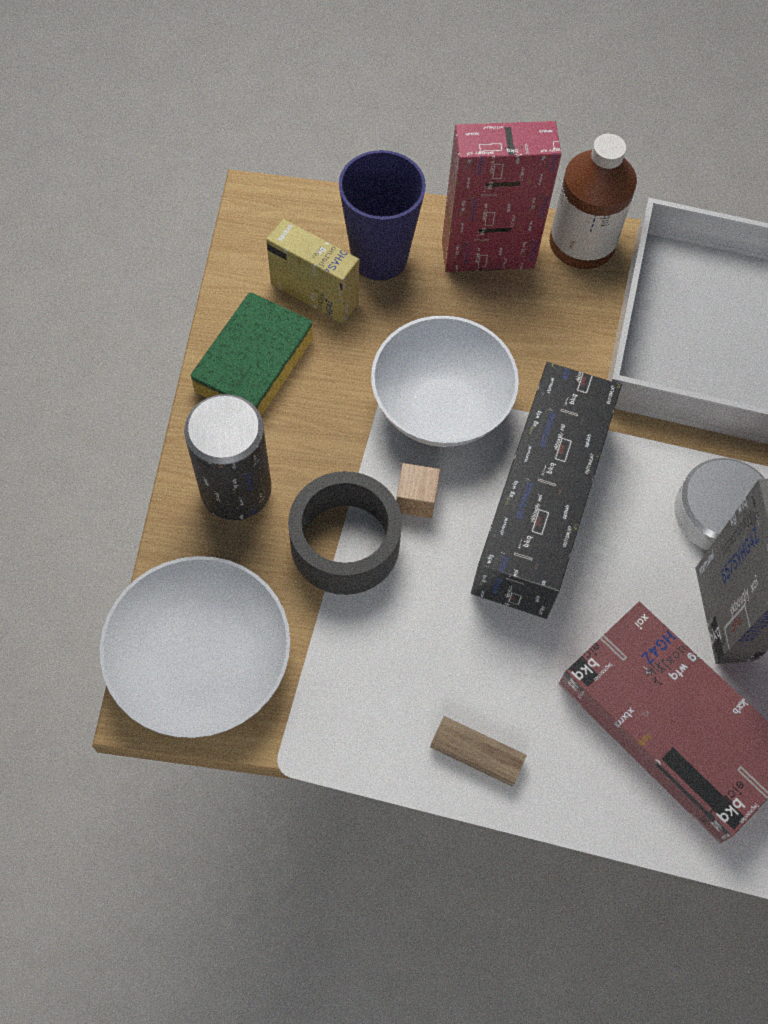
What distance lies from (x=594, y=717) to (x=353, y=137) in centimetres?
153.3

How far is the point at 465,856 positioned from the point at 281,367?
0.878m

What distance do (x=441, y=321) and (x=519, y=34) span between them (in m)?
1.475

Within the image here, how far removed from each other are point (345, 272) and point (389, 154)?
0.123 m

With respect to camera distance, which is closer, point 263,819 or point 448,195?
point 448,195

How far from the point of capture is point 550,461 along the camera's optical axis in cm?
103.2

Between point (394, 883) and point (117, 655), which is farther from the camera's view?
point (394, 883)

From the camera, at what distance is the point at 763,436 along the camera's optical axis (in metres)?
1.118

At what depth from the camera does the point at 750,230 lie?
3.879 ft

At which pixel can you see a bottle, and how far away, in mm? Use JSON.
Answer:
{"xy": [593, 204], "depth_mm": 1118}

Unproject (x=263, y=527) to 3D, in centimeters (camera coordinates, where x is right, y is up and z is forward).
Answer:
(-11.0, -1.4, 107.8)

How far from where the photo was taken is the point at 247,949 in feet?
5.343

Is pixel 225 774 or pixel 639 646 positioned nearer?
pixel 639 646

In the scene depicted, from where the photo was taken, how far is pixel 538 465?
1.030 m

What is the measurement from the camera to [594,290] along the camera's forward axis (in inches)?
47.11

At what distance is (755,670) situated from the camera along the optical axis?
3.385 feet

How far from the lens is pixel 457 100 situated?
7.478 ft

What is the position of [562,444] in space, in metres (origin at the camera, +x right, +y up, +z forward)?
(0.157, 0.059, 1.039)
